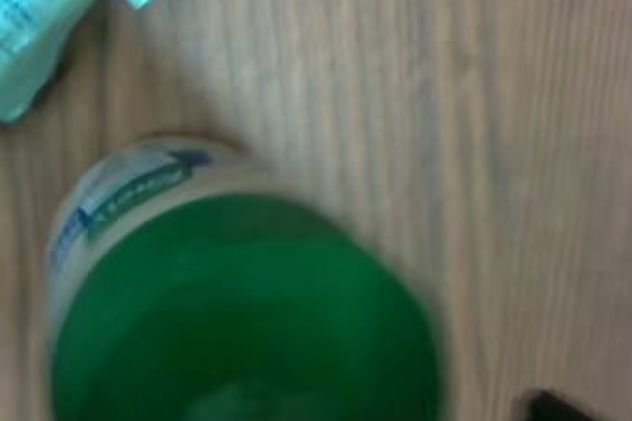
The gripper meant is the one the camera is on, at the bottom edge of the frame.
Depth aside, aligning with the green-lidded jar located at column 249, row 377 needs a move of 0.1 inches left and 0.4 inches up.
